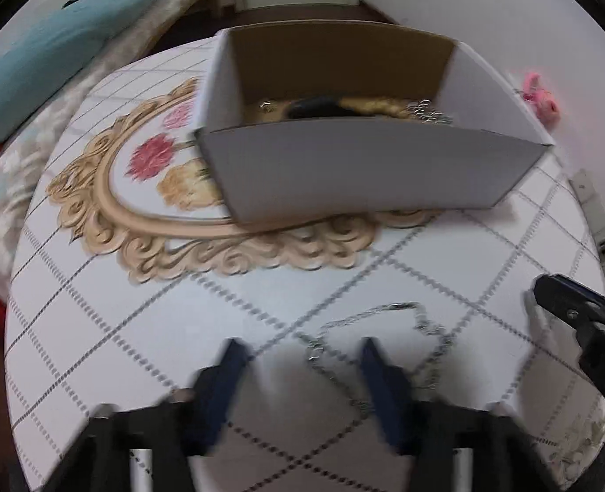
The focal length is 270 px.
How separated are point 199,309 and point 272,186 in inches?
2.84

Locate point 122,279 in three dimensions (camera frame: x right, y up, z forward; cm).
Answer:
(-10.9, -1.8, 13.6)

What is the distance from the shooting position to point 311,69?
0.170m

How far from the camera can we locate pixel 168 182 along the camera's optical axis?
16.4 cm

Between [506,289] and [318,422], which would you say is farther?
[506,289]

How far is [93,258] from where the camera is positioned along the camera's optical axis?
14.2 centimetres

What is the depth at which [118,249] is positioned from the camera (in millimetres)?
144

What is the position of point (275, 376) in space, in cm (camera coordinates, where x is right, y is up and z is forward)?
(-1.3, -6.1, 11.6)

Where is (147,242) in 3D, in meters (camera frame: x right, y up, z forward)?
(-0.095, 0.004, 0.146)

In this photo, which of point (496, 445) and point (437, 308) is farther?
point (437, 308)

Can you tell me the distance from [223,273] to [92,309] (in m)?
0.094

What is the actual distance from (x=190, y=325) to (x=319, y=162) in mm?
100

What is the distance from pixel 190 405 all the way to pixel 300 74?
21.1 cm

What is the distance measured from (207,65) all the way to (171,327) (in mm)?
136

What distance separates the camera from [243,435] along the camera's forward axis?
0.340ft

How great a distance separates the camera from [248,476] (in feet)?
0.309

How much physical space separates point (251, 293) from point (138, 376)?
0.081 meters

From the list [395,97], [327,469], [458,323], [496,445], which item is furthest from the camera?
[395,97]

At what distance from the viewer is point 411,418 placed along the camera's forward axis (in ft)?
0.217

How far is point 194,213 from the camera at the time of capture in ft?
0.501

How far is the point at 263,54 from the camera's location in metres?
0.155

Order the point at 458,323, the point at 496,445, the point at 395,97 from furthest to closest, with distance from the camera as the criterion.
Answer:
the point at 395,97 → the point at 458,323 → the point at 496,445
